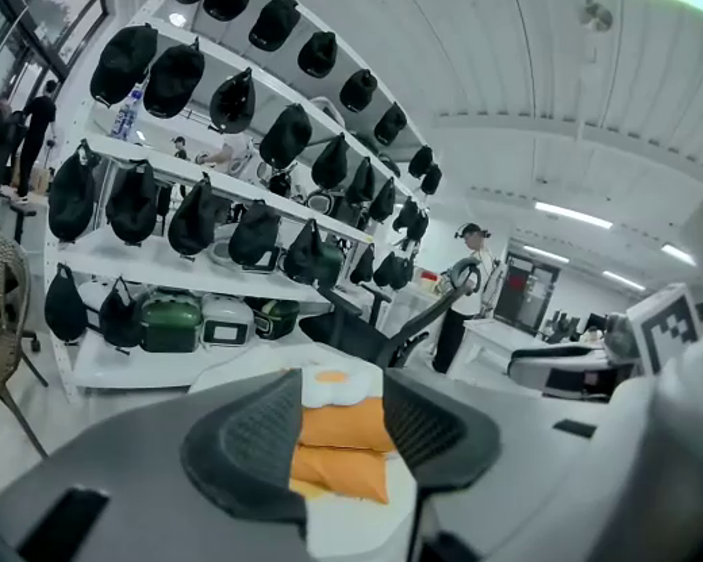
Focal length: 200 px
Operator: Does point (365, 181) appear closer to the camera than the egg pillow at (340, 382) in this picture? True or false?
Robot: False.
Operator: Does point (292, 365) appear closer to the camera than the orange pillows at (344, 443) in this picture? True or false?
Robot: False.
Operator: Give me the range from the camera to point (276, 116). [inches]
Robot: 29.7 in.
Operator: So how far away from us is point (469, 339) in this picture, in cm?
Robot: 85.9 cm.
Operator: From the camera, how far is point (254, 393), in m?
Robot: 0.076 m.
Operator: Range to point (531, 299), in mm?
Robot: 4465 mm.
